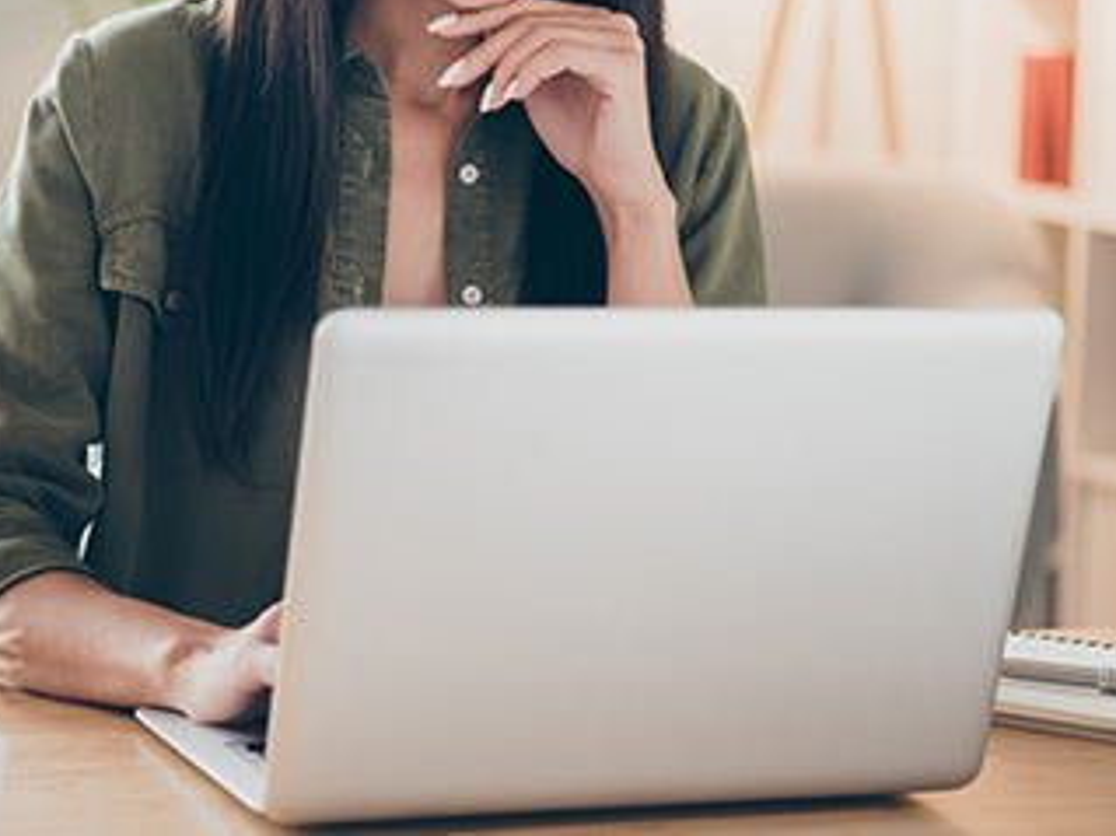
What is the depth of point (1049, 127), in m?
3.961
